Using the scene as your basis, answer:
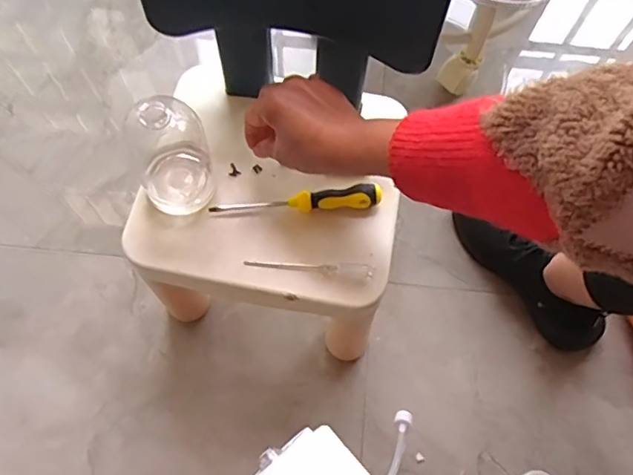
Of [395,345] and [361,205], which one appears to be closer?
[361,205]

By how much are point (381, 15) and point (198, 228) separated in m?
0.247

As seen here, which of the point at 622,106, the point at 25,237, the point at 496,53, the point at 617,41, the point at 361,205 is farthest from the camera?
the point at 617,41

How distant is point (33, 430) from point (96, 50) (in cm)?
56.1

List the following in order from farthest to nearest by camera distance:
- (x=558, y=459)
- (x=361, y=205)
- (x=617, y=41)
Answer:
(x=617, y=41) → (x=558, y=459) → (x=361, y=205)

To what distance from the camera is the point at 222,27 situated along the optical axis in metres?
0.487

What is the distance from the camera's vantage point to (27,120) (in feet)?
2.672

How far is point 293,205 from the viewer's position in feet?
1.706

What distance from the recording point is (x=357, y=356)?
69.1cm

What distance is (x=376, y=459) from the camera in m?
0.654

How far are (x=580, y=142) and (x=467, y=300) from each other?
48.1cm

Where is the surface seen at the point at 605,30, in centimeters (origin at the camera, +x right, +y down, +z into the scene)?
(68.2, -48.7, 129.5)

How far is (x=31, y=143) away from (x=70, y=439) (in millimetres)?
422

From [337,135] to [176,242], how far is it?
0.638 ft

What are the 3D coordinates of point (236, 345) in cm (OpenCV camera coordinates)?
(-10.3, 13.9, 70.6)

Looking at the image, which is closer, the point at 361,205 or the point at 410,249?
the point at 361,205

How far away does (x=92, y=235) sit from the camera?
761mm

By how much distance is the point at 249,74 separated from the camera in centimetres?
53.8

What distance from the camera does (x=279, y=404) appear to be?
0.672 meters

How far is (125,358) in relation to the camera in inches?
27.63

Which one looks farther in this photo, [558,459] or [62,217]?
[62,217]

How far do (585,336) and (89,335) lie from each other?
642 mm

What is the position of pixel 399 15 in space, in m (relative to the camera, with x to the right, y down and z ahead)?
(0.066, -0.176, 0.436)
